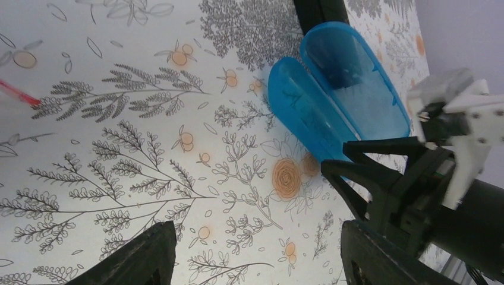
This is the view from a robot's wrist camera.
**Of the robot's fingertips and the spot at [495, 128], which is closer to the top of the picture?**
the spot at [495, 128]

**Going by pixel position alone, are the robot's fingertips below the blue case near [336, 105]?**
yes

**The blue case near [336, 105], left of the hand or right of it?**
right

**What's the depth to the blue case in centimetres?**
27.6 cm

